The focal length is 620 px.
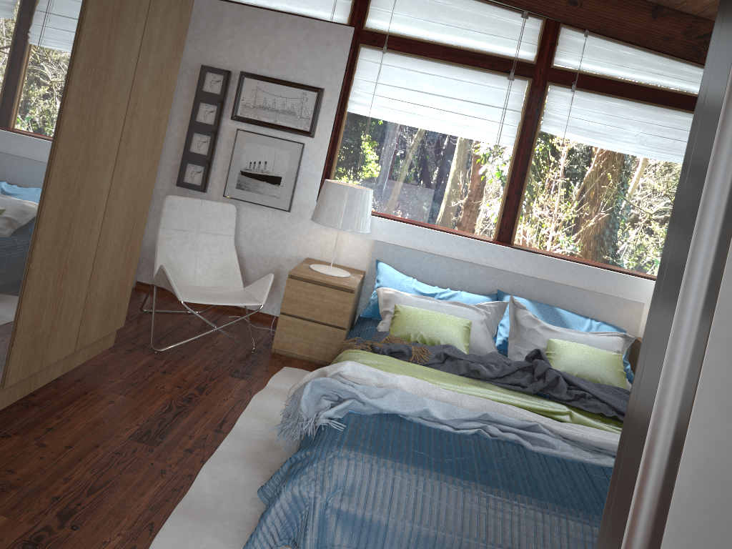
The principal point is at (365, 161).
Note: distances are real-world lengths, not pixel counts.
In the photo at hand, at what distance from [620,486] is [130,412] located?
2.75 m

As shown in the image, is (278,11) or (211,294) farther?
(278,11)

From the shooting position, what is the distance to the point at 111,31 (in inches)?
94.8

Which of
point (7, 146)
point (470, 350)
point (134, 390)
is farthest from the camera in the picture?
point (470, 350)

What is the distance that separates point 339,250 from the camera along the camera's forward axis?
4447mm

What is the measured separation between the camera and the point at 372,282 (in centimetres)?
438

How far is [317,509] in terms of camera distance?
198cm

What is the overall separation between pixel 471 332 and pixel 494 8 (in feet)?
7.43

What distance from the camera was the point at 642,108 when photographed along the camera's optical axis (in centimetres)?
436

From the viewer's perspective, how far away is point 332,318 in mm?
3808

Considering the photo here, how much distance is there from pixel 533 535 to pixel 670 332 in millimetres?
1979

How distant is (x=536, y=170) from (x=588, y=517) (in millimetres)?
2656

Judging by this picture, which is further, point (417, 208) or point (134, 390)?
point (417, 208)

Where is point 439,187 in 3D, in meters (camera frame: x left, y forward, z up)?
(-0.53, 4.52, -0.19)

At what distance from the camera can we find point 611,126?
437cm

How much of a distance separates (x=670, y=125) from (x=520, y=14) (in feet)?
4.25

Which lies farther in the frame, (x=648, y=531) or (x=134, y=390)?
(x=134, y=390)

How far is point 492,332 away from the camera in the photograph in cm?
385

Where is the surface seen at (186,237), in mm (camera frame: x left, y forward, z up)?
(1155, 4007, -491)

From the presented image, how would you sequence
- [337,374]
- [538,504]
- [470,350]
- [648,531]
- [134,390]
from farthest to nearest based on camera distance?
[470,350] > [134,390] > [337,374] > [538,504] > [648,531]

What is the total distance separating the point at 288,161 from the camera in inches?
175

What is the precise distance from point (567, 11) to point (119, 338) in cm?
365

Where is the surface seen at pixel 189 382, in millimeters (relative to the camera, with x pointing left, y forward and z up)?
(894, 3164, -1124)
